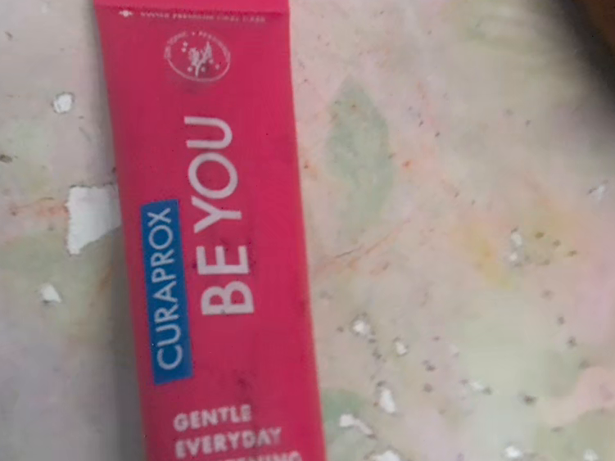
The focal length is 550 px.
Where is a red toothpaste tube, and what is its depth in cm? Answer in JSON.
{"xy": [192, 42], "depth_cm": 11.7}
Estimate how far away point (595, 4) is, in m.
0.15
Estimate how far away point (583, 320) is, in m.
0.13
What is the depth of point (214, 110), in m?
0.11
